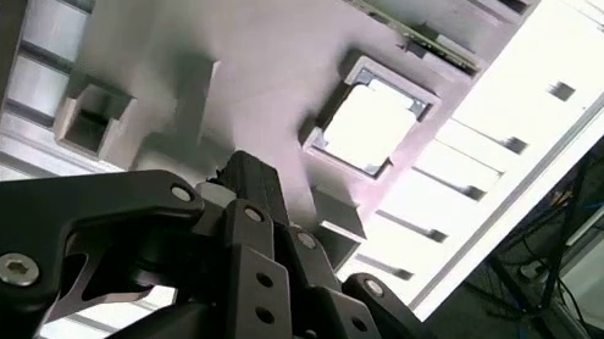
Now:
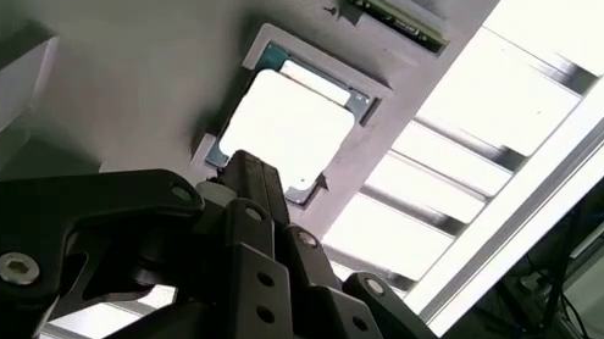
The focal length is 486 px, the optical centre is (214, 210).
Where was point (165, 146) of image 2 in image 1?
[280, 136]
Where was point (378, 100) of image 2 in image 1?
[431, 105]
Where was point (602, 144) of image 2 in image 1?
[579, 135]
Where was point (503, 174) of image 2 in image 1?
[511, 156]
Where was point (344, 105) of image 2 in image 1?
[409, 108]
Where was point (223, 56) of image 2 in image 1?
[327, 75]
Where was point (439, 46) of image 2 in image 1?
[474, 72]
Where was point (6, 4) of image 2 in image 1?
[187, 40]
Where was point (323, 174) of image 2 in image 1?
[390, 156]
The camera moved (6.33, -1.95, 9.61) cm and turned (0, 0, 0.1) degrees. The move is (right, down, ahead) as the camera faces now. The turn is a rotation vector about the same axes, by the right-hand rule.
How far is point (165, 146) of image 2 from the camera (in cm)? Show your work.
In image 1: (280, 136)
Lens distortion: small
With the camera's turn undone = (280, 136) rotated by (0, 0, -0.1) degrees = (280, 136)
Disparity in x = 280 − 165 = 115 px
Pixels from centre = 280 − 214 = 66 px
Depth = (focal length × move right − pixels from centre × move ahead) ÷ disparity = (486 × 6.33 − 66 × 9.61) ÷ 115 = (3076.38 − 634.26) ÷ 115 = 2442.12 ÷ 115 = 21.2 cm
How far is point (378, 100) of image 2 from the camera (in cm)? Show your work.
In image 1: (431, 105)
Lens distortion: small
With the camera's turn undone = (431, 105) rotated by (0, 0, -0.1) degrees = (431, 105)
Disparity in x = 431 − 378 = 53 px
Pixels from centre = 431 − 214 = 217 px
Depth = (focal length × move right − pixels from centre × move ahead) ÷ disparity = (486 × 6.33 − 217 × 9.61) ÷ 53 = (3076.38 − 2085.37) ÷ 53 = 991.01 ÷ 53 = 18.7 cm
